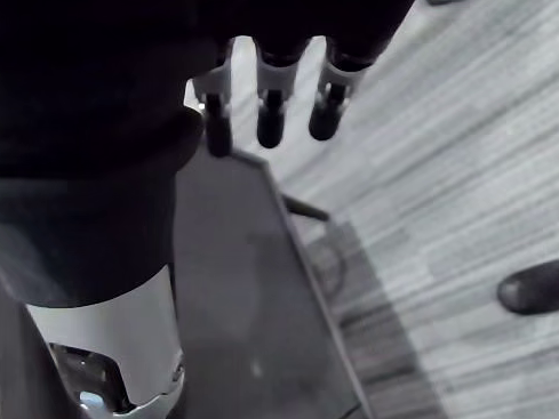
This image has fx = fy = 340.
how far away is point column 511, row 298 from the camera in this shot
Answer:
54.2 centimeters
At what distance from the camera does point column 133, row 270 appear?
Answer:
6.6 centimeters
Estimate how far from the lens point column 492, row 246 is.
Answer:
56.4 centimeters
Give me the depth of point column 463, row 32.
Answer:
63.4 centimeters
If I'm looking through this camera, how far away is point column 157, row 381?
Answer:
8.3 centimeters
